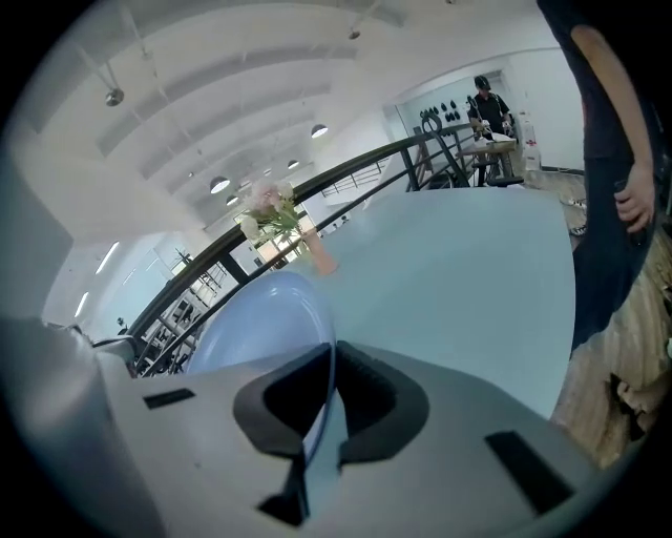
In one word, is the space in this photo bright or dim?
Bright
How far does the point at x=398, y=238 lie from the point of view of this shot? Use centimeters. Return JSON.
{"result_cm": 42.9}
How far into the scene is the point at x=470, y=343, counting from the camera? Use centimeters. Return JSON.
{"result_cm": 15.2}
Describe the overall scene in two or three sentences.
A gripper with dark fingertips is holding the edge of a bluish plate beside a pale tabletop in a bright indoor space with a white ceiling. A vase of flowers stands on the table, with a dark railing behind it. One person stands close by on the right, and another in dark clothes is further back.
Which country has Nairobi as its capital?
Kenya
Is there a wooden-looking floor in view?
Yes, a wood-look floor is visible on the right.
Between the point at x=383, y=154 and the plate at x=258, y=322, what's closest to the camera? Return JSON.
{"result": "plate at x=258, y=322"}
